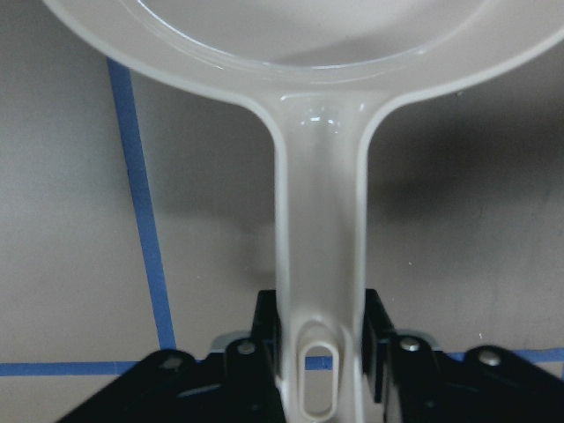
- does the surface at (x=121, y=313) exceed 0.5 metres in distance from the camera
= no
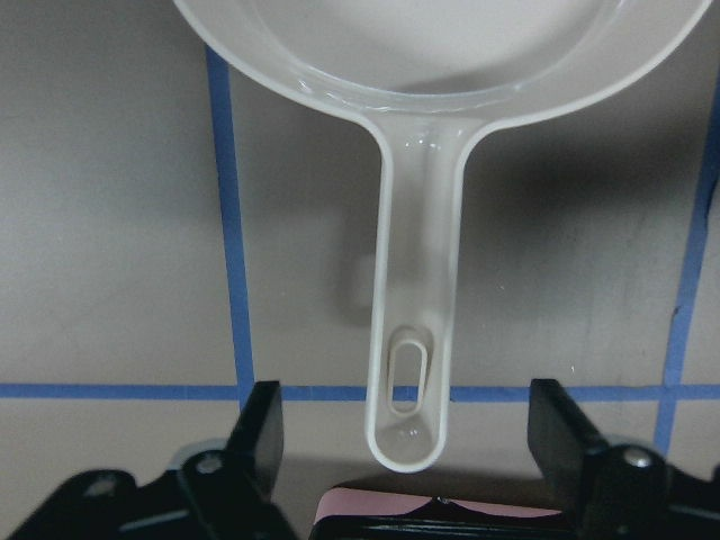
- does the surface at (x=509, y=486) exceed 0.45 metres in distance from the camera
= no
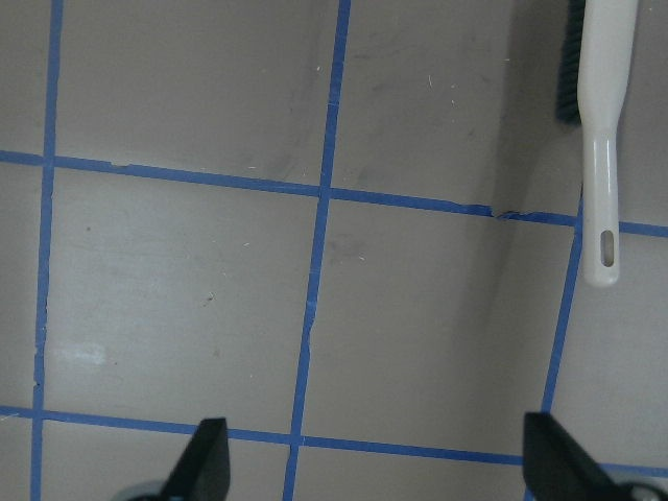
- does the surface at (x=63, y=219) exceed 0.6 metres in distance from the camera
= no
